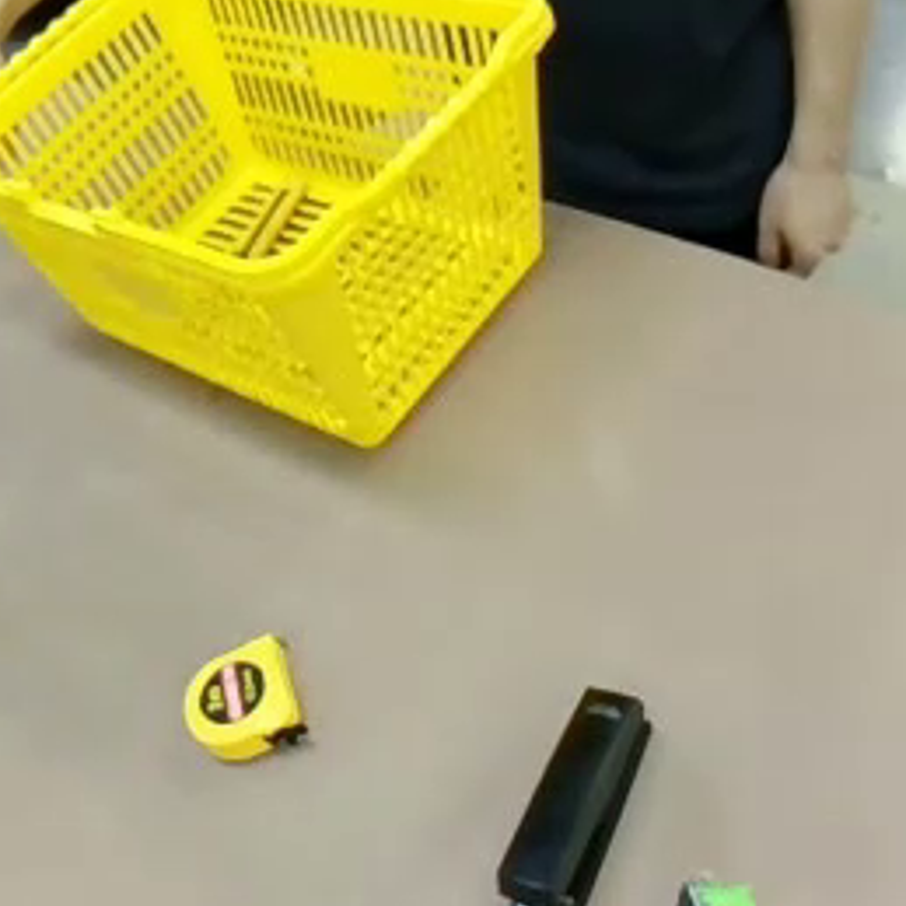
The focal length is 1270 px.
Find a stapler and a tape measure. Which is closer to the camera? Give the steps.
Stapler: at (575, 813), depth ≈ 54.9 cm
Tape measure: at (243, 701), depth ≈ 66.1 cm
Compare the depths: 54.9 < 66.1
Answer: stapler
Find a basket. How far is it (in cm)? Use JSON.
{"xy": [257, 176], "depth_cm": 95.2}
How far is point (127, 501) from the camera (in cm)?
80.5
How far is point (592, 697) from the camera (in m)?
0.58
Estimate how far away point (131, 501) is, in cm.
80.5
